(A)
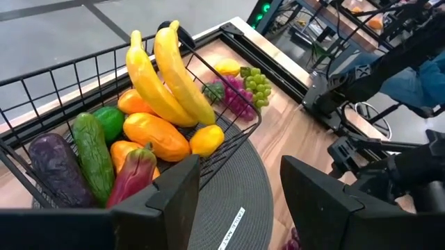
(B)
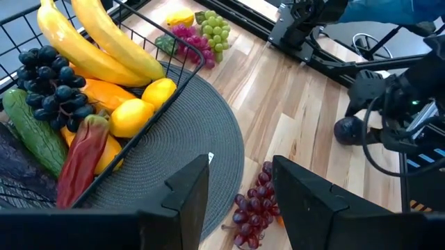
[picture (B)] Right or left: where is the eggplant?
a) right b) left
b

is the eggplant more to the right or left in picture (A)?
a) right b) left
b

